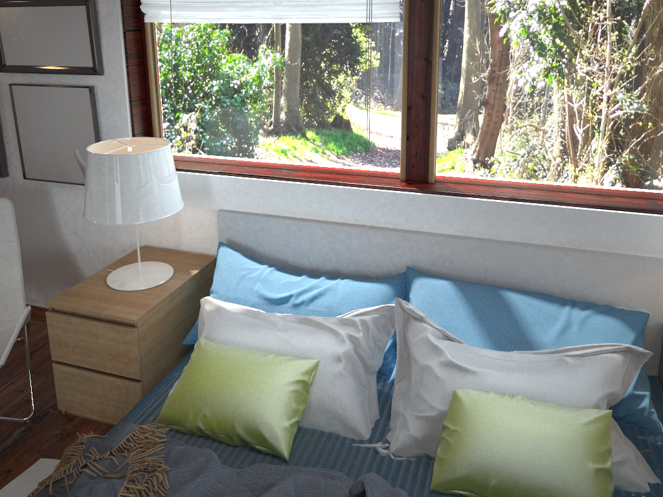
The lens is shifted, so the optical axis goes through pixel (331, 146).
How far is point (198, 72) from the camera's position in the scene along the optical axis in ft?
8.79

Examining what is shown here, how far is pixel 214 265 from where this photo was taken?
2646mm

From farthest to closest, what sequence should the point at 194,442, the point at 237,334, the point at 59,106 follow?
the point at 59,106 > the point at 237,334 > the point at 194,442

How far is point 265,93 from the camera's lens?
2.59 m

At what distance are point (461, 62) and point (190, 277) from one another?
147 centimetres

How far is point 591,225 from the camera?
6.94ft

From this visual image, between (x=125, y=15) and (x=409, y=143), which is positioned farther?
(x=125, y=15)

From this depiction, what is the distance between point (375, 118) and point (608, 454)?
1.44 m

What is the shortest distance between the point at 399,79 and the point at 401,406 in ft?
4.10

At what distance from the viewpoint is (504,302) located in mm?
2091

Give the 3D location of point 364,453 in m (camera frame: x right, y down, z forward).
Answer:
(0.10, 0.95, 1.73)

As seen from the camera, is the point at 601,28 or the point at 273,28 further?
the point at 273,28

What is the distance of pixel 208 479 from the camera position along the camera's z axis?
1471 millimetres

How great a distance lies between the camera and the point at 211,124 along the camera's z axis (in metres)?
2.72

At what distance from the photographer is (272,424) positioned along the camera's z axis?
1.72 metres

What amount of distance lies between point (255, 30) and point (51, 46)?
3.35ft

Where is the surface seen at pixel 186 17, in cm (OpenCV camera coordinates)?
(-67, -59, 259)

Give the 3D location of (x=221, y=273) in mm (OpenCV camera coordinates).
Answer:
(-464, 539, 2388)

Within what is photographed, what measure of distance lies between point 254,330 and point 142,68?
1419 millimetres

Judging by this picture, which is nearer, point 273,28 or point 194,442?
point 194,442

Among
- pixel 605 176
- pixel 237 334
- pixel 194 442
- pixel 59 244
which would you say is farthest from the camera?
pixel 59 244

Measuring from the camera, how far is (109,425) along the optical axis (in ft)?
7.53

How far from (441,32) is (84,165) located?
6.03ft
